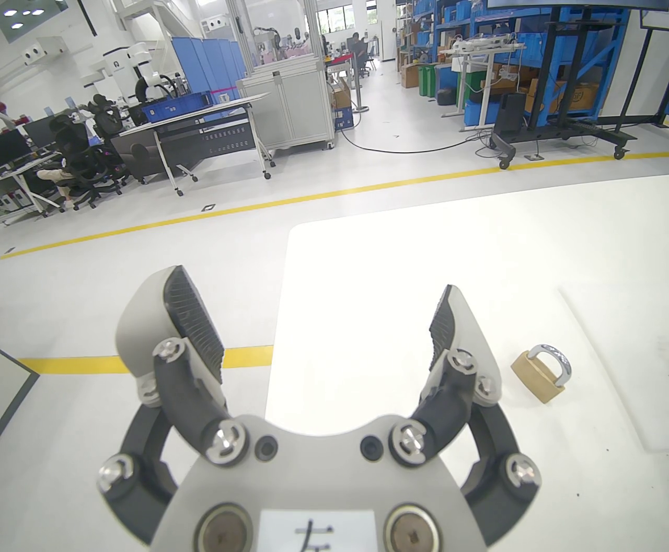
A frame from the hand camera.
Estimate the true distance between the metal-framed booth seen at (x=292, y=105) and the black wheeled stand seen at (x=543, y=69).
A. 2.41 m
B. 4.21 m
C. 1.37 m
A
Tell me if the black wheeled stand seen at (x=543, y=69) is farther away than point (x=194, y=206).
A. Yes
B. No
B
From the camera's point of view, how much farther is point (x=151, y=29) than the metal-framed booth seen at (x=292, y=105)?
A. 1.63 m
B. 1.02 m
A
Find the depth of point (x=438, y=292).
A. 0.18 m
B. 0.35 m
B
